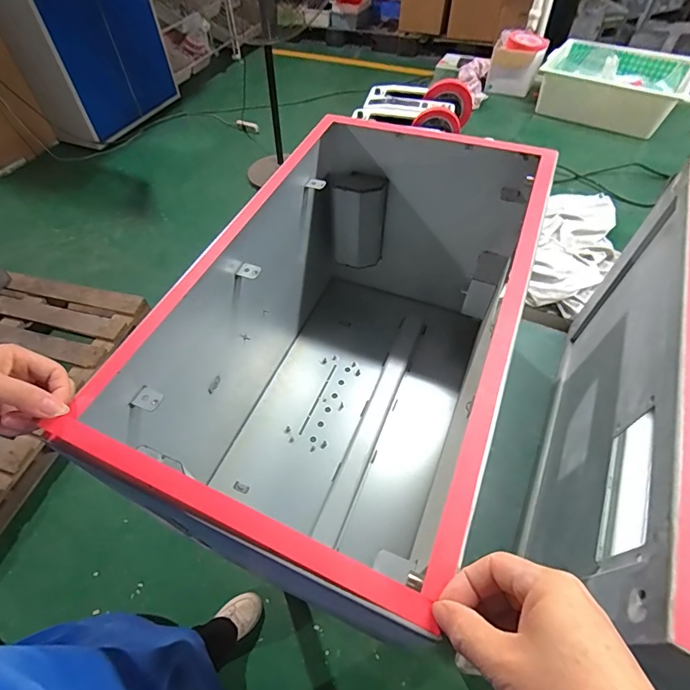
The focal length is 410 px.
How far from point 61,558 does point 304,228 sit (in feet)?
4.203

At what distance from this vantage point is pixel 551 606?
0.592 ft

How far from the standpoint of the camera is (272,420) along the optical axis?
63.7 cm

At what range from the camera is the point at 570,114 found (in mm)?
1249

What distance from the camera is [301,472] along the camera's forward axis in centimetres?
58.9

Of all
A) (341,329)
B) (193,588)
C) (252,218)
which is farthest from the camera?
(193,588)

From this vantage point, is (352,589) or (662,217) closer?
(352,589)

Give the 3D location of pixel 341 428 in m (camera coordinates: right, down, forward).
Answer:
(-0.008, 0.129, 0.629)

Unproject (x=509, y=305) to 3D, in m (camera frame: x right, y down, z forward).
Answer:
(0.141, -0.034, 0.364)

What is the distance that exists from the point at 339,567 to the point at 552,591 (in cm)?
11.2

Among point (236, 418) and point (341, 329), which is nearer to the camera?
point (236, 418)

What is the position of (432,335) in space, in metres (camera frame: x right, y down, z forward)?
(0.165, -0.018, 0.801)

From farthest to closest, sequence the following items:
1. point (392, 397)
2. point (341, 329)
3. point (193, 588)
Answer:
point (193, 588) → point (341, 329) → point (392, 397)

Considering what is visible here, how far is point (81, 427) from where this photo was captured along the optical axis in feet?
0.929

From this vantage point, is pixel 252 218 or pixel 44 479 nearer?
pixel 252 218

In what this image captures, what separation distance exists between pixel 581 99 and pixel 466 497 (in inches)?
53.97

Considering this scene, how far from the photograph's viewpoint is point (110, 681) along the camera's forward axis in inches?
11.50

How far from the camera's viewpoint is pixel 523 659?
0.172m

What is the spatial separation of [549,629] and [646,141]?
1444 millimetres

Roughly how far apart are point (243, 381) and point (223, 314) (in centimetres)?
13.1

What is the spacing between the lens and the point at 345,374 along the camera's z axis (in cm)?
69.3

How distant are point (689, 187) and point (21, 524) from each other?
1.755 m

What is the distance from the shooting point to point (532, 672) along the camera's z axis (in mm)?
166
